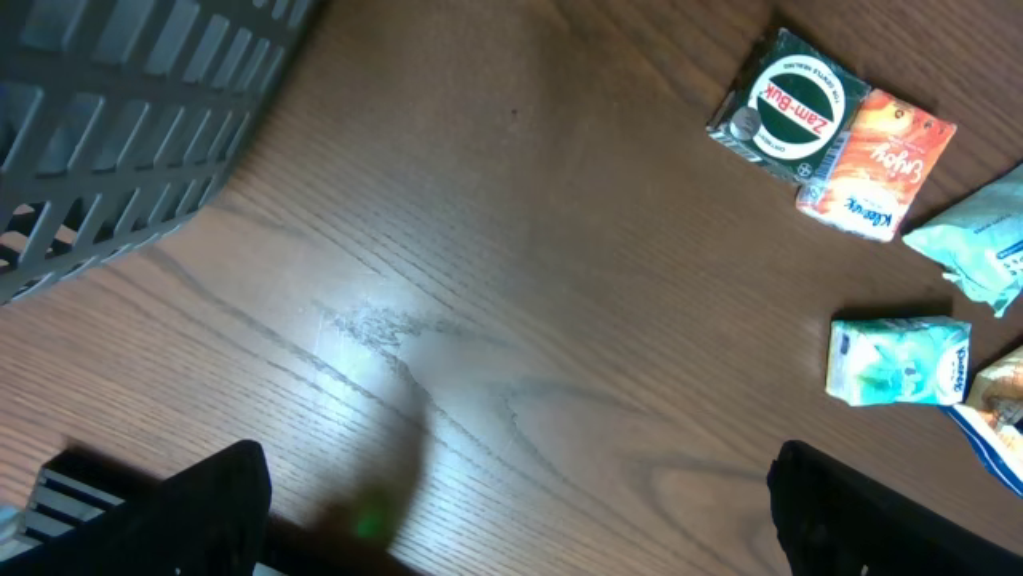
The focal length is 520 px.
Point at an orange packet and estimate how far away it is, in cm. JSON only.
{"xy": [860, 194], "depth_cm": 29.4}
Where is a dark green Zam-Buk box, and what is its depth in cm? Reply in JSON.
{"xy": [787, 111], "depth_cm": 28.7}
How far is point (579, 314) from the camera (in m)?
0.335
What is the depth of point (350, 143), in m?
0.307
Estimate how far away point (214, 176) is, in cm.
28.1
